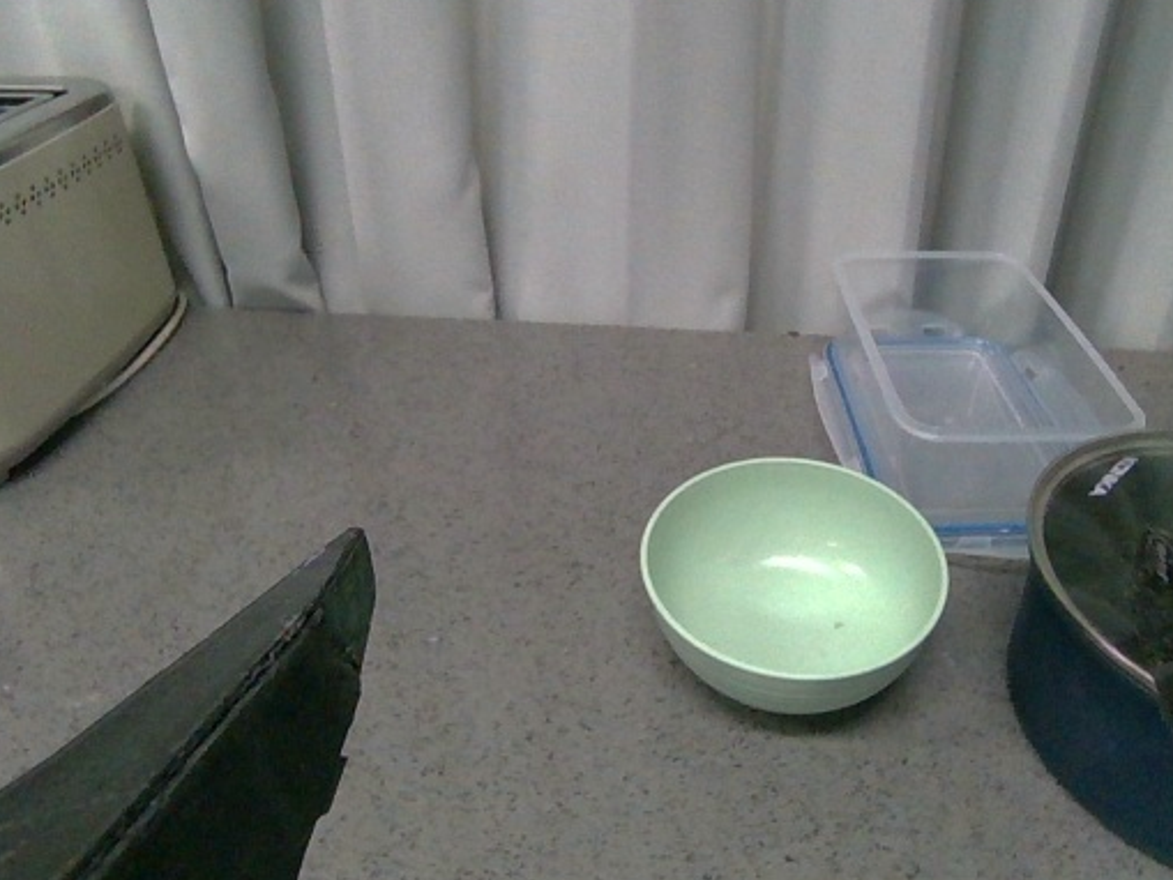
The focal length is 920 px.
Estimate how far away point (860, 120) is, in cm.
60.3
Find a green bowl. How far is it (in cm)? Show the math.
Pixel: (796, 579)
Edges: (691, 478), (893, 680)
Size in the image = sqrt((893 - 691)^2 + (680 - 478)^2) = 286 px
True size: about 13.1 cm
Distance from the camera = focal length * true size / size in the image = 920 * 13.1 / 286 = 42.1 cm
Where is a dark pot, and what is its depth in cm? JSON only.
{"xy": [1061, 706], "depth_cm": 35.4}
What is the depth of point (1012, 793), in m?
0.361
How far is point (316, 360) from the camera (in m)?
0.655
